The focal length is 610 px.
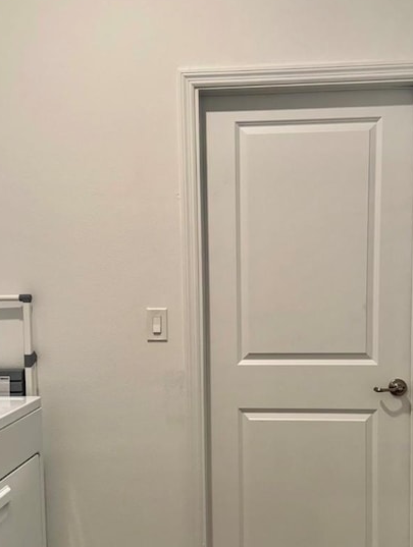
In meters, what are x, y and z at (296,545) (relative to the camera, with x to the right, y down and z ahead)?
(0.35, 1.05, 2.28)

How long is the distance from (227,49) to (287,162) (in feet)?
1.46

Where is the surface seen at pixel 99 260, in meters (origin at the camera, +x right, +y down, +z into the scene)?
(-0.40, -0.05, 2.34)

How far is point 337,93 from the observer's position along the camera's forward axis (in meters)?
2.30

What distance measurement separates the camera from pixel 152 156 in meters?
2.31

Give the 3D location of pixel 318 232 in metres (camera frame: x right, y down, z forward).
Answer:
(0.42, -0.15, 2.29)

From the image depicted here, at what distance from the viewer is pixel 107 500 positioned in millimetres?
2323

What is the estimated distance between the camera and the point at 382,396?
225 cm

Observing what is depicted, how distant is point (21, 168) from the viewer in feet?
7.77

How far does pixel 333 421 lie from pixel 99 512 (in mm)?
972

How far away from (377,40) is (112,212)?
112cm

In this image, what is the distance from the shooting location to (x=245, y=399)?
7.63 ft

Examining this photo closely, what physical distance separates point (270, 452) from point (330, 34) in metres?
1.54

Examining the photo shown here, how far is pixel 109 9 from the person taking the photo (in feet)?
7.64

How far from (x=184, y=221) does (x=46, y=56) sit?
0.78 metres

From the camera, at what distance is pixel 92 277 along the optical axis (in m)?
2.34

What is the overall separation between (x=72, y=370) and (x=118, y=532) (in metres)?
0.65

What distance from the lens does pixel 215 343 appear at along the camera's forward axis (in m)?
2.34
